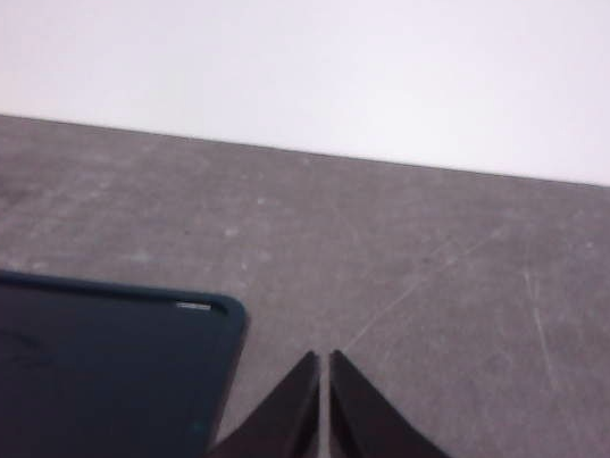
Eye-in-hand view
> What's the distance from my viewpoint to the surface at (494, 235)? Tell me briefly.
About 55.0 cm from the camera.
> Find the distance between the surface at (391, 448) and the surface at (26, 33). Tell me briefly.
It comes to 79.4 cm.
> Who is nearer to the camera, the surface at (560, 286) or the surface at (26, 33)? Tell me briefly.
The surface at (560, 286) is in front.
> Give me the depth of the surface at (372, 23). Tell me briefly.
Looks like 66.1 cm.
